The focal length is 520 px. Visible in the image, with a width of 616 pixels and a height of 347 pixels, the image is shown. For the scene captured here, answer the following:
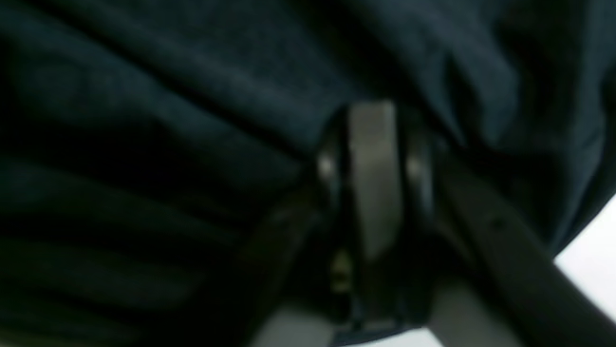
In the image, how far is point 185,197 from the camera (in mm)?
137

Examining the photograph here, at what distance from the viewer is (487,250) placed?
0.07 metres

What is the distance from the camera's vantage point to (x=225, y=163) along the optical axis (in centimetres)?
13.5

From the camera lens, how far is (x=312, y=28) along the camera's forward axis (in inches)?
5.64

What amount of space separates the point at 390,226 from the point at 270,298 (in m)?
0.03

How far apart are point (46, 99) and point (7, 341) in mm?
61

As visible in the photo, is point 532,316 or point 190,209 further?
point 190,209

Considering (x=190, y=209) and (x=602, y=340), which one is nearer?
(x=602, y=340)

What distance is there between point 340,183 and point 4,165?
0.09 meters

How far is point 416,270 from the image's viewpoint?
0.312 ft

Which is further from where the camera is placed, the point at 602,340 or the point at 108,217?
the point at 108,217

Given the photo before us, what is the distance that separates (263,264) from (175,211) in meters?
0.07

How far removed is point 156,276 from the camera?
13.5cm

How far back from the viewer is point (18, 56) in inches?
5.20

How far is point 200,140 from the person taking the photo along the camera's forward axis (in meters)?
0.14

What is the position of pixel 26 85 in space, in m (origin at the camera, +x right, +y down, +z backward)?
(-0.063, -0.020, -0.132)

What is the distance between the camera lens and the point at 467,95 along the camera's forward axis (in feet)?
0.46

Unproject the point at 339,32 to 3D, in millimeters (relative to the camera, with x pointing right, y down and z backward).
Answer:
(9, -38, -143)

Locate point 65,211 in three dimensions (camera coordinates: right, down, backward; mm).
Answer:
(-57, 9, -135)

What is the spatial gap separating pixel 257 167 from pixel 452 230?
0.218ft

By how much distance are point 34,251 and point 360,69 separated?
92mm
